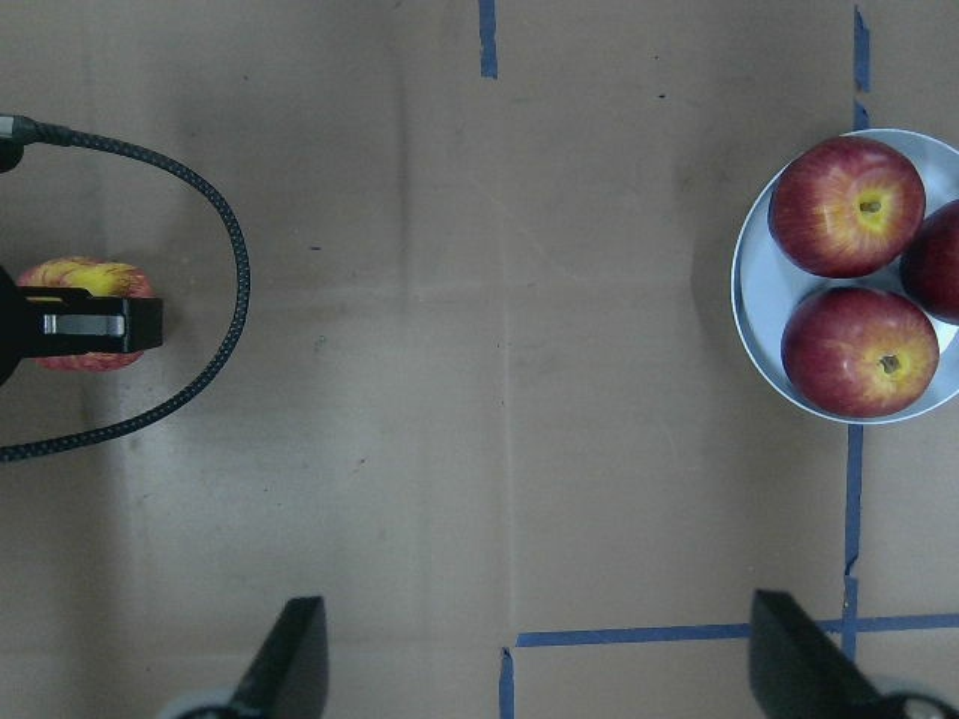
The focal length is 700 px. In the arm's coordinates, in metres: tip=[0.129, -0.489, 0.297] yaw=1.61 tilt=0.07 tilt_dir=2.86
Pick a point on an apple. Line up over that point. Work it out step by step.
Apple: at (847, 205)
Going straight down, the gripper lands at: (496, 433)
Offset right in the picture ≈ 0.185 m
Offset up in the picture ≈ 0.128 m
Picture right, in the arm's axes = (cos(yaw), sin(yaw)) = (cos(1.61), sin(1.61)) = (-0.039, 0.999)
Picture up, in the arm's axes = (-sin(yaw), cos(yaw)) = (-0.999, -0.039)
Move = offset right × picture right + offset up × picture up = 0.185 × (-0.039, 0.999) + 0.128 × (-0.999, -0.039) = (-0.135, 0.180) m
New position = tip + move = (0.129, -0.489) + (-0.135, 0.180) = (-0.006, -0.309) m
Length of the move = √((-0.135)² + 0.180²) = 0.225 m
Lined up to begin with (within 0.02 m)? 0.225 ≥ 0.02, so no
